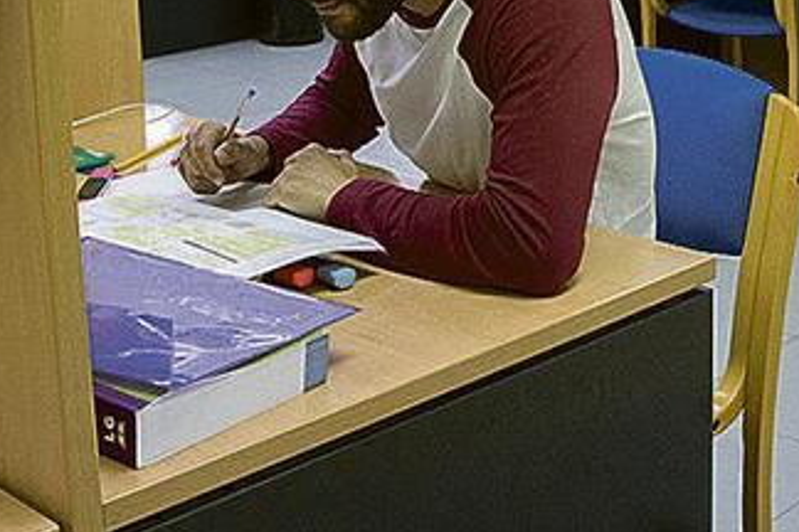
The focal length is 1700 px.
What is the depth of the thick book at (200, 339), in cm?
113.0
